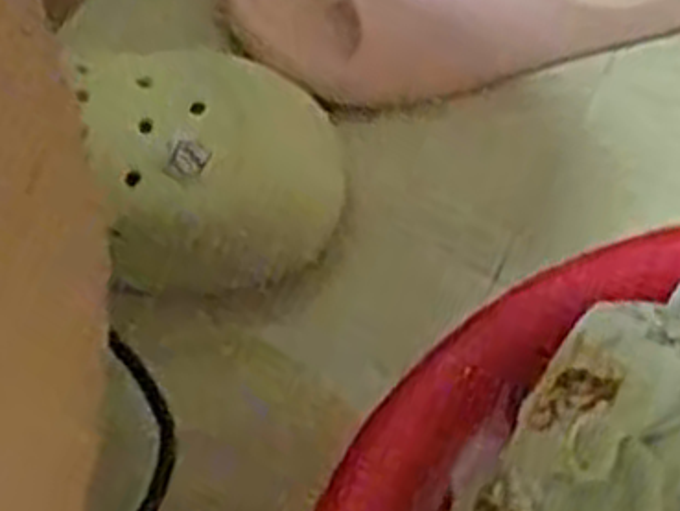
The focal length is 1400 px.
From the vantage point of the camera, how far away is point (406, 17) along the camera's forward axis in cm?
67.4

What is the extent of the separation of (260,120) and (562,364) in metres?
0.219

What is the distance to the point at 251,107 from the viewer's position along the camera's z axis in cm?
63.5

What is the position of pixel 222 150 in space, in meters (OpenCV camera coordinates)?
(-0.050, -0.045, 0.613)

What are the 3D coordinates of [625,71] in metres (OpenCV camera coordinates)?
(0.142, -0.092, 0.690)

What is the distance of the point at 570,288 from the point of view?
49.9 centimetres

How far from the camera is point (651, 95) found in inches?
27.17

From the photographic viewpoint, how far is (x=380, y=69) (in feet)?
2.240

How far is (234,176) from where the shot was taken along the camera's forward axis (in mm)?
609

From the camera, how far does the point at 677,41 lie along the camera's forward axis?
690 mm

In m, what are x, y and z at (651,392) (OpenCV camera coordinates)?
(0.105, 0.046, 0.464)

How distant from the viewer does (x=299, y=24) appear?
69.1cm

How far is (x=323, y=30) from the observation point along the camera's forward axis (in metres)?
0.686
